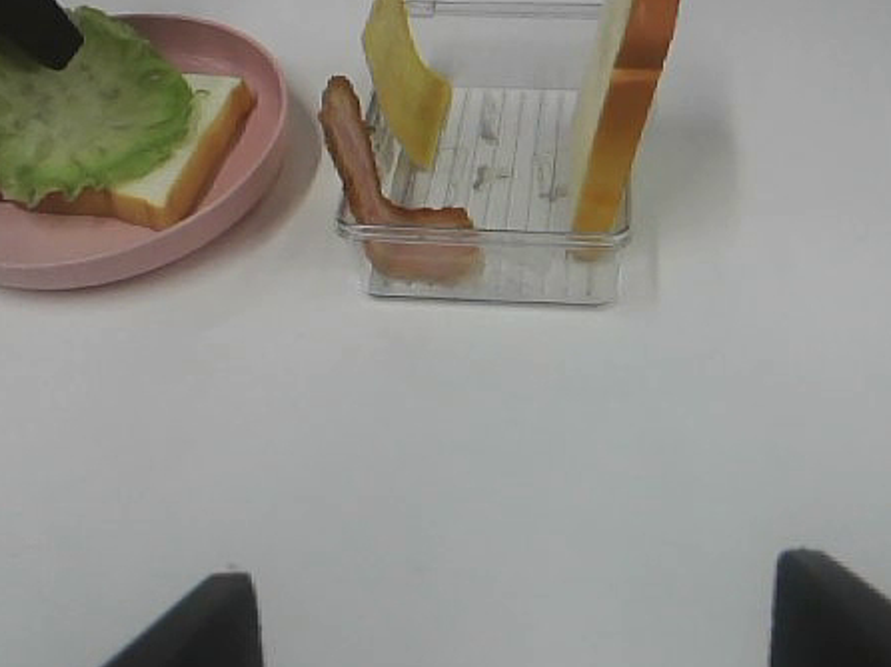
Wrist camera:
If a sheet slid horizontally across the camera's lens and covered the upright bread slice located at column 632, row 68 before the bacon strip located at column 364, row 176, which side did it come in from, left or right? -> Right.
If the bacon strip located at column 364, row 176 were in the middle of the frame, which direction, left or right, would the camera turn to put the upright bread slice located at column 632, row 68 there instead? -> Right.
